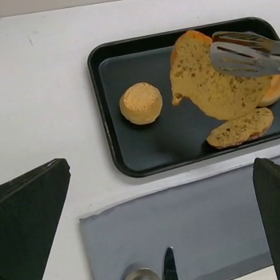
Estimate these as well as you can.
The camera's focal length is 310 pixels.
I'm wondering whether the small round bun at pixel (141, 103) is less wide than 0.04 metres.
(A) No
(B) Yes
Answer: A
Camera-to-knife at pixel (170, 278) range?
(A) 0.272 metres
(B) 0.398 metres
(C) 0.582 metres
Answer: B
For this photo, is the black tray at pixel (169, 144) or the larger toasted bread slice at pixel (213, 86) closer to the camera?
(A) the black tray
(B) the larger toasted bread slice
Answer: B
How far away does the small round bun at pixel (141, 103) sit from the point where this was shot?
(A) 0.273 metres
(B) 0.463 metres
(C) 0.095 metres
(D) 0.161 metres
Answer: B
